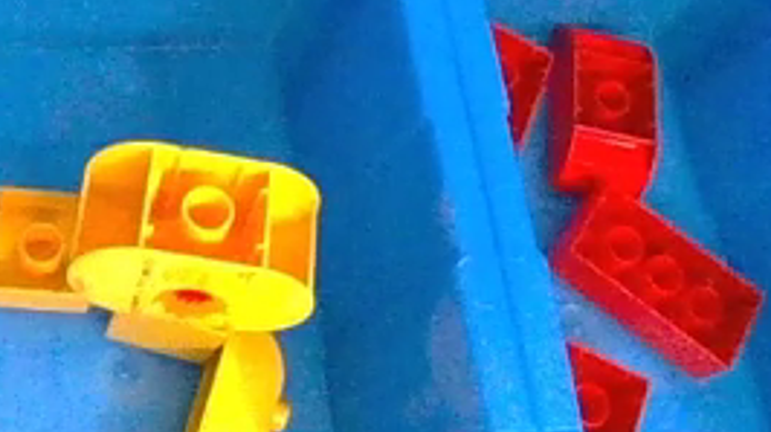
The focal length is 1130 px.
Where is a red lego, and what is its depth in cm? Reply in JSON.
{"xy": [615, 253], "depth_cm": 38.0}
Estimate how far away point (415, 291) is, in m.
0.287
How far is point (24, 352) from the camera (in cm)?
34.0
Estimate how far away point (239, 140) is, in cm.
38.2
